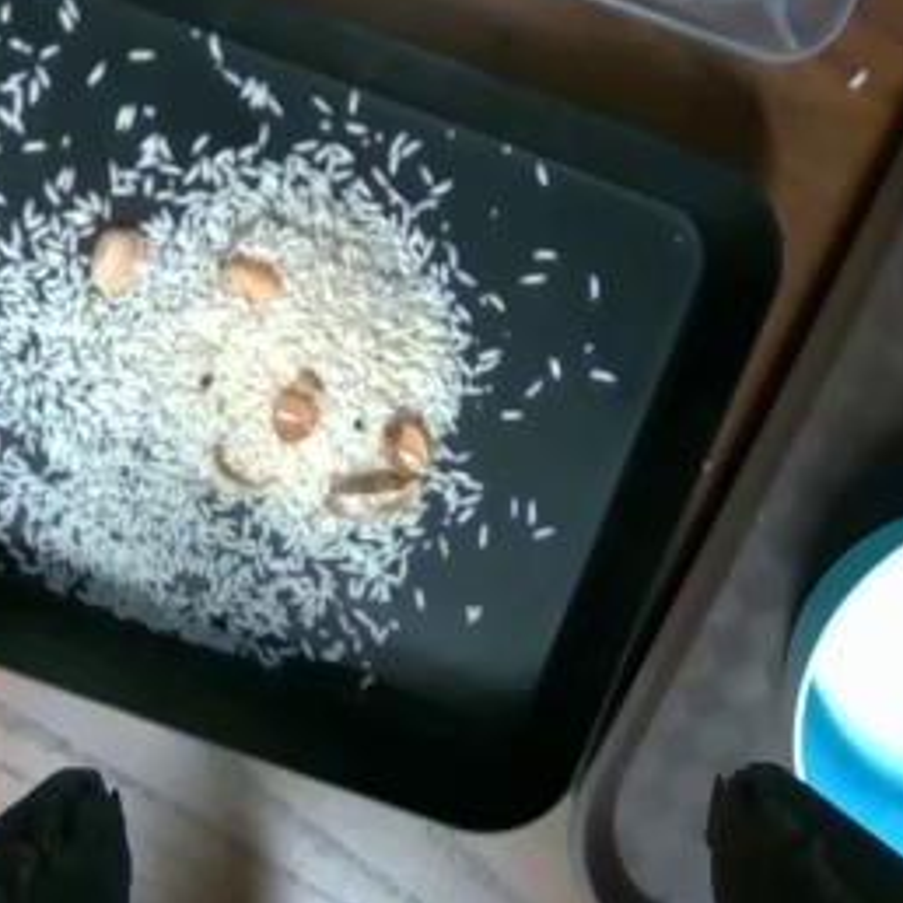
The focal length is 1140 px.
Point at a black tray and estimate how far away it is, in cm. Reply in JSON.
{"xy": [456, 736], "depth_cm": 33.8}
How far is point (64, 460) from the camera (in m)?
0.328
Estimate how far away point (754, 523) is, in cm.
32.8
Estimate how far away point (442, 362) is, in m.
0.321
